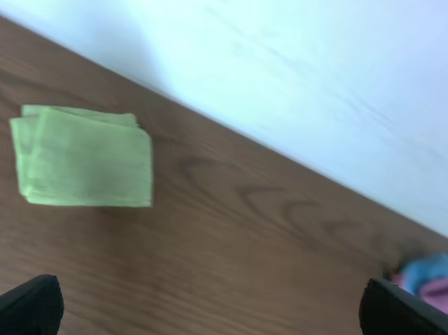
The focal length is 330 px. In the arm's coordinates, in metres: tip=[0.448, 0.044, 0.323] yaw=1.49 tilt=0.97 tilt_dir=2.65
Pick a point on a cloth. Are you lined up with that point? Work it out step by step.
Cloth: pixel (83, 149)
Going straight down, the gripper lands at: (54, 308)
Error right in the picture ~ -0.005 m, ignoring height (the point only appears right of the landing spot because of the viewpoint)
Error up in the picture ~ 0.173 m
Picture right, in the arm's axes = (cos(yaw), sin(yaw)) = (cos(1.49), sin(1.49)) = (0.081, 0.997)
Picture up, in the arm's axes = (-sin(yaw), cos(yaw)) = (-0.997, 0.081)
Move = error right * picture right + error up * picture up = -0.005 * (0.081, 0.997) + 0.173 * (-0.997, 0.081) = (-0.173, 0.009) m
New position = tip + move = (0.448, 0.044) + (-0.173, 0.009) = (0.275, 0.053) m
Distance to move = sqrt((-0.173)**2 + 0.009**2) = 0.173 m
Lined up (within 0.02 m)? 0.173 >= 0.02, so no
